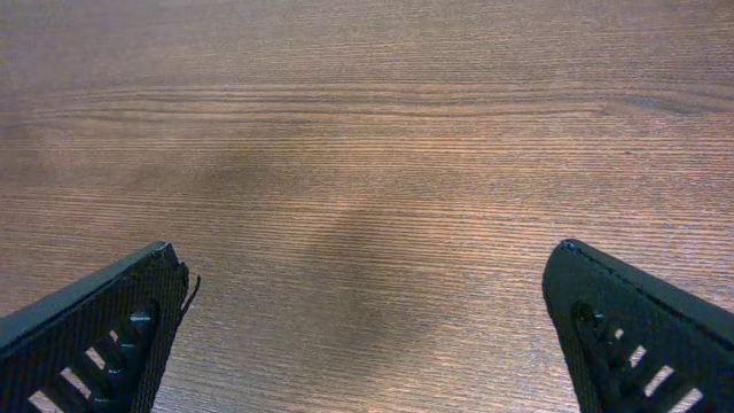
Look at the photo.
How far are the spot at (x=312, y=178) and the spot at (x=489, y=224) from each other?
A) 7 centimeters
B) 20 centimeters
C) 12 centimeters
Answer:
C
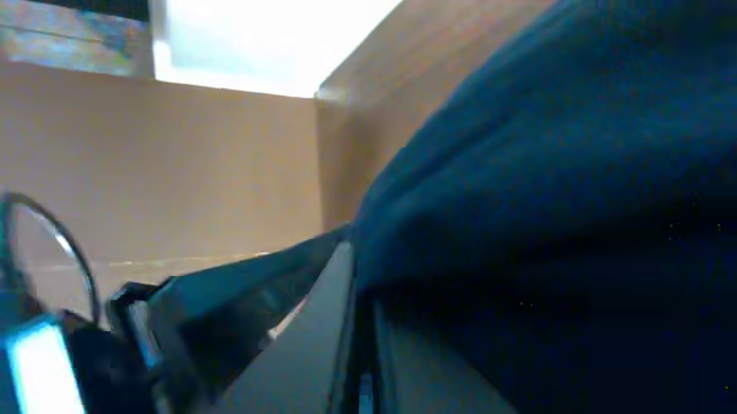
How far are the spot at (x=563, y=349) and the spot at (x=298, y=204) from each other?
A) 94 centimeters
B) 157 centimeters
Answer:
A
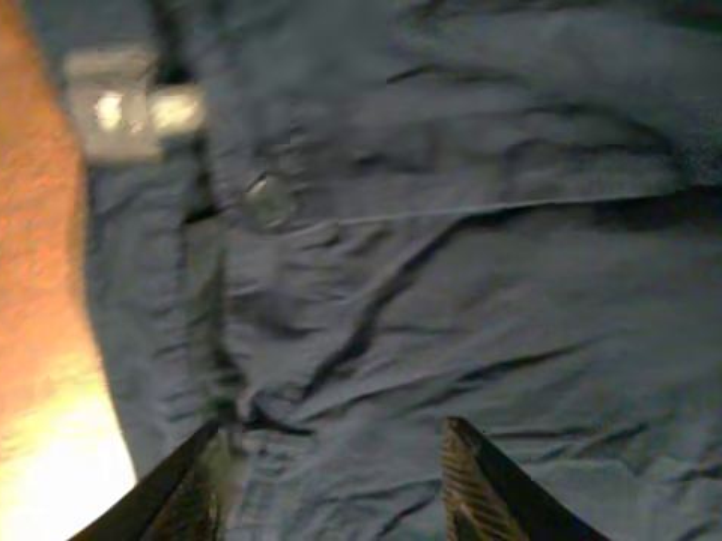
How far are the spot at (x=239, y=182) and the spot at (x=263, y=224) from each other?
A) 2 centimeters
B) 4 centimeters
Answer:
A
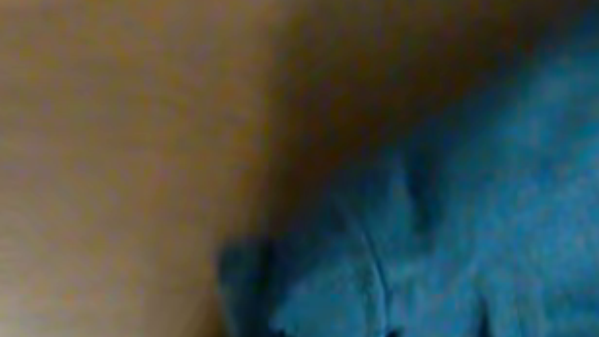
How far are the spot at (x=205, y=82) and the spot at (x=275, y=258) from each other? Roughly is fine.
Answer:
5 centimeters.
